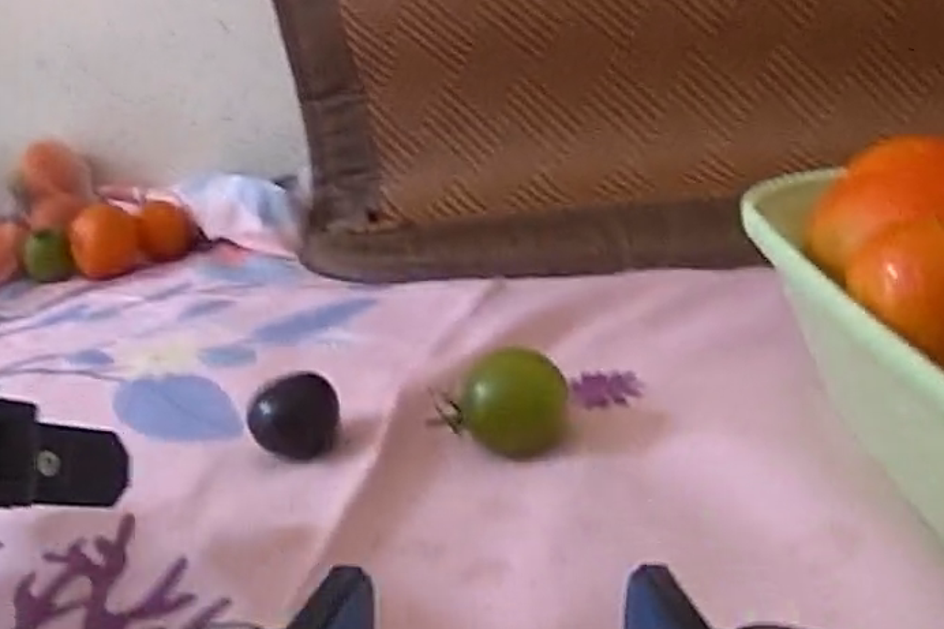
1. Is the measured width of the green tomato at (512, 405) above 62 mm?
no
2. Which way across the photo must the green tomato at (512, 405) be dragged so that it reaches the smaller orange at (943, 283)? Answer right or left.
right
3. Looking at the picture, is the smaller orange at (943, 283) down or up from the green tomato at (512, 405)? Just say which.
up
